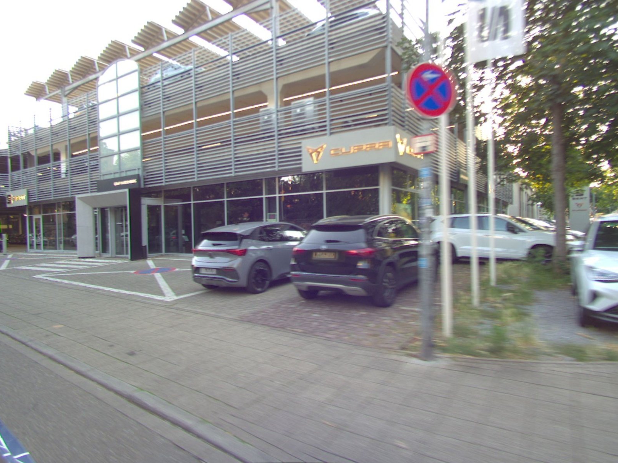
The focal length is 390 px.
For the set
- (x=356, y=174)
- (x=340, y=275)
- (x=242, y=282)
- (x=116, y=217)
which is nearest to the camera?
(x=340, y=275)

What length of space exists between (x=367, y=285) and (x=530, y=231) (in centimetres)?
715

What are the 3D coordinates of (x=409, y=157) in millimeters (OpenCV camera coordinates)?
(3134, -2257, 12192)

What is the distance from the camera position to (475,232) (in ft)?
38.6

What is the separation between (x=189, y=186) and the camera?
56.4 ft

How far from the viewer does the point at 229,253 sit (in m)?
8.15

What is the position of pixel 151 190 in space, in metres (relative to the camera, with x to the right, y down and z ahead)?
(-7.76, -2.00, 18.78)

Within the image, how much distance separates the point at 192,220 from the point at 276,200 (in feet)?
15.7

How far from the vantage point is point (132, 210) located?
1680cm

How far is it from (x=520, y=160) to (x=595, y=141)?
78.3 inches

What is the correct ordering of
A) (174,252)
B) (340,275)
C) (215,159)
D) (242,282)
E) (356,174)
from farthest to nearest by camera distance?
1. (174,252)
2. (215,159)
3. (356,174)
4. (242,282)
5. (340,275)

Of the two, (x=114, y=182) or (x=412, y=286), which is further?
(x=114, y=182)

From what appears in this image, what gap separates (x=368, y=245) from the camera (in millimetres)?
6487

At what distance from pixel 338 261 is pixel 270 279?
8.83ft

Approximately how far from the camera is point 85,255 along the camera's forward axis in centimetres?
1890

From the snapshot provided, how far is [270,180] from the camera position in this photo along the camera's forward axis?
1502 centimetres

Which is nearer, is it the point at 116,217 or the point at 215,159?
the point at 215,159

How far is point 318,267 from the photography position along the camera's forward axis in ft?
22.0

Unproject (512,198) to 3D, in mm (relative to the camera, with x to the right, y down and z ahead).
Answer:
(22052, -3456, 42656)

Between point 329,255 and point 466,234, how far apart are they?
22.7 feet

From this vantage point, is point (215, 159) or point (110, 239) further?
point (110, 239)

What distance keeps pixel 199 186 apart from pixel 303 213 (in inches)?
661

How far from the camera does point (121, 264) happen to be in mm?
15995
